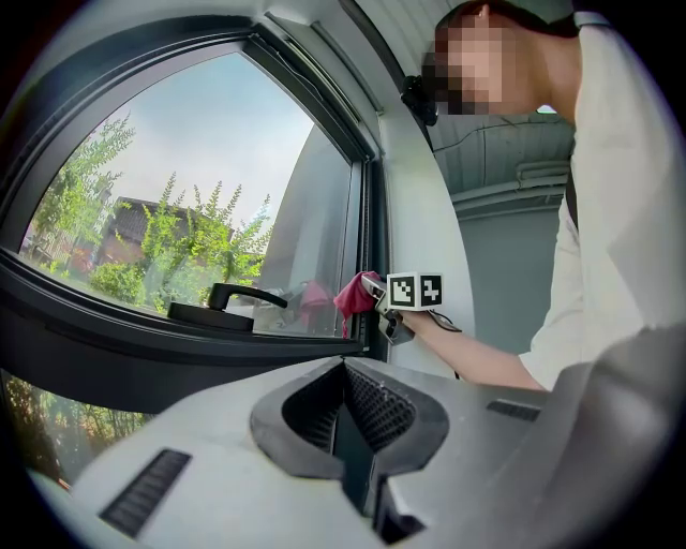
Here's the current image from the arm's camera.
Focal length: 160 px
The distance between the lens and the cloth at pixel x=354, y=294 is 41.3 cm.
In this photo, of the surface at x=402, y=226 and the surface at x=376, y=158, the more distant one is the surface at x=376, y=158.
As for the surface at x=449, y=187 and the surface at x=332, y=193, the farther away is the surface at x=449, y=187.
